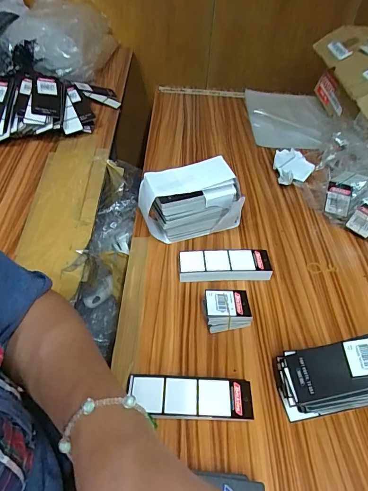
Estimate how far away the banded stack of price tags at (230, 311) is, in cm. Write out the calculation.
Edge pixels: (204, 311), (251, 311)
True size ~ 5.5 cm
Size in pixels = 251 - 204 = 47 px
Focal length ~ 360 px
Depth = focal length * true size / size in pixels = 360 * 5.5 / 47 = 42.1 cm
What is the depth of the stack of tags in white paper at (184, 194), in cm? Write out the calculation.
Edge pixels: (139, 210), (239, 186)
True size ~ 14.4 cm
Size in pixels = sqrt((239 - 139)**2 + (210 - 186)**2) = 103 px
Depth = focal length * true size / size in pixels = 360 * 14.4 / 103 = 50.3 cm
